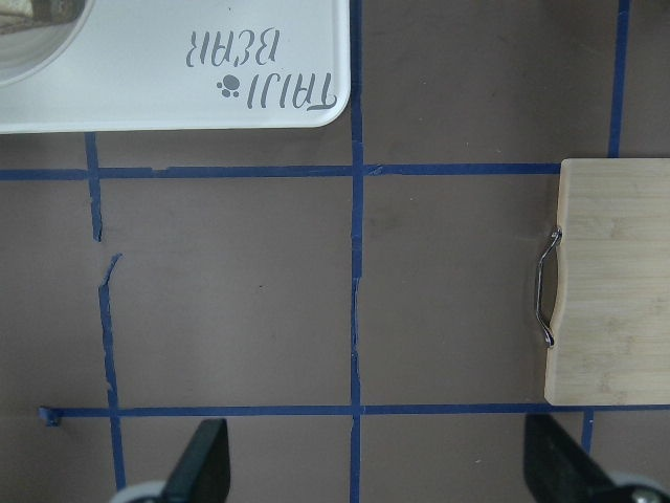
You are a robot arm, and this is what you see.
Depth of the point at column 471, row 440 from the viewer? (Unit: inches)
19.6 in

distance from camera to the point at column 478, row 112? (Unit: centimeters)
44.1 cm

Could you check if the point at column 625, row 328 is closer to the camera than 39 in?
yes

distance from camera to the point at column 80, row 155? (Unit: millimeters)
442 mm

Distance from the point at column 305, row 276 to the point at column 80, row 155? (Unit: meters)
0.234 m

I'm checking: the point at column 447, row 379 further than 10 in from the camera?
yes

